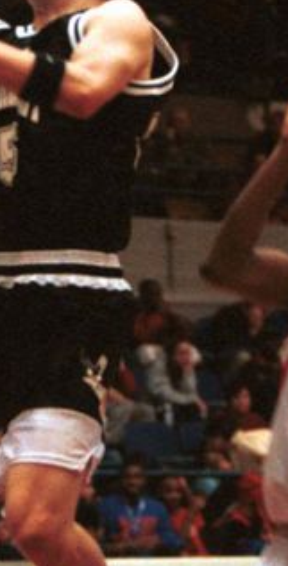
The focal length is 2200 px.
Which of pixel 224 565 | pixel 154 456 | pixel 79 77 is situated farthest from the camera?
pixel 154 456

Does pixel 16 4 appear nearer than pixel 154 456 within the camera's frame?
No

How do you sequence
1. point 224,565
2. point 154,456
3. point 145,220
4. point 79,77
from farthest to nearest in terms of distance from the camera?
point 145,220 > point 154,456 > point 224,565 > point 79,77

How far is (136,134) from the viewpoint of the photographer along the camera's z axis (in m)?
5.59

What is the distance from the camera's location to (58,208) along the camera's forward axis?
5.48m

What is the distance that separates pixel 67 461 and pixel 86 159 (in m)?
0.75

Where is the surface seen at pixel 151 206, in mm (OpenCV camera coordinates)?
(70, -756, 21616)

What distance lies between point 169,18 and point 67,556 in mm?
18967

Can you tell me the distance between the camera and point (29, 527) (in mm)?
5316

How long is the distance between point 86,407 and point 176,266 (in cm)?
1601

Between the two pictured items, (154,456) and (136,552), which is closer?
(136,552)

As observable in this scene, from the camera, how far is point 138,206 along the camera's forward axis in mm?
21689

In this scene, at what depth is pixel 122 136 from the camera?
5.53m

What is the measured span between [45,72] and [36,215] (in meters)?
0.51

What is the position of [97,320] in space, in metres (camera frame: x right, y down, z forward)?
(-0.12, 0.09, 5.54)

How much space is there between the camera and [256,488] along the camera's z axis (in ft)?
52.3

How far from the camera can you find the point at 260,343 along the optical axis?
19.6m

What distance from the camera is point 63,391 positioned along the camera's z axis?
17.8ft

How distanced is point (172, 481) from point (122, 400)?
192 centimetres

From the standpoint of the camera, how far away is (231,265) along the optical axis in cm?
545

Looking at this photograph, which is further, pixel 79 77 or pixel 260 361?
pixel 260 361

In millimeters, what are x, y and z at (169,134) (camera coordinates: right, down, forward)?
(256, -1517, 22451)

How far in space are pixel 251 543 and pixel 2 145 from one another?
1037 cm
